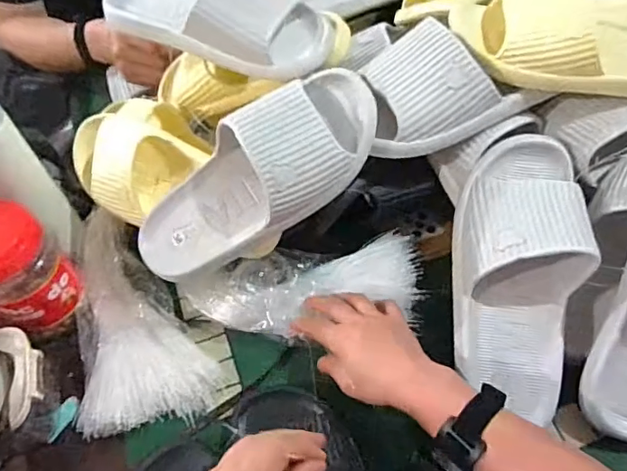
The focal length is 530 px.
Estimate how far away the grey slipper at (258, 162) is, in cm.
49.4
